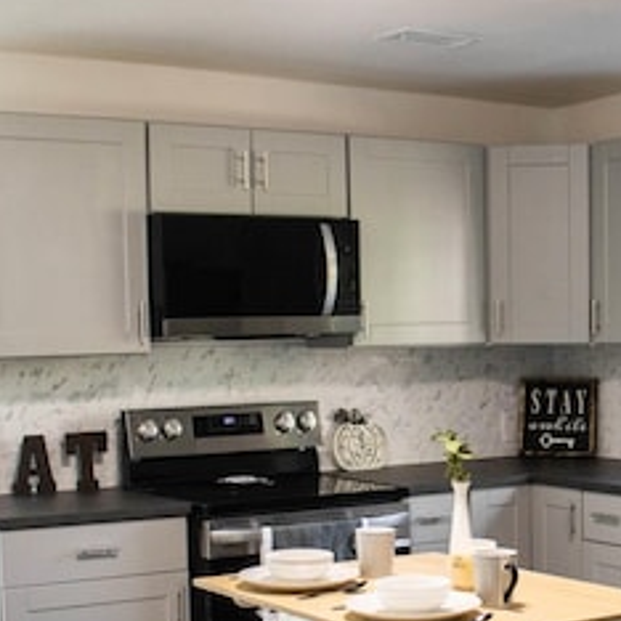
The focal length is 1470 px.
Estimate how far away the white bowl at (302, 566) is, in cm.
327.3
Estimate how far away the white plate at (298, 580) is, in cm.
327.0
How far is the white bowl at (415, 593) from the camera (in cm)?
292.8
